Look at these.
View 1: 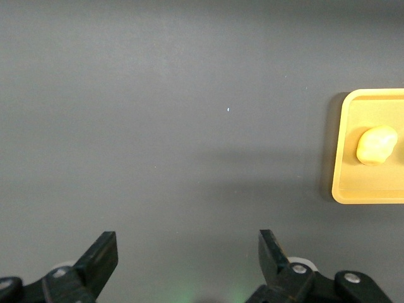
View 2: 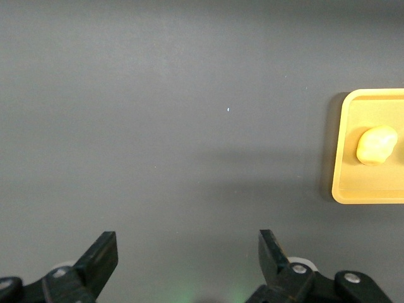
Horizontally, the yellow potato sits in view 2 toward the right.
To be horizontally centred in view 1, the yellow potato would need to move left.
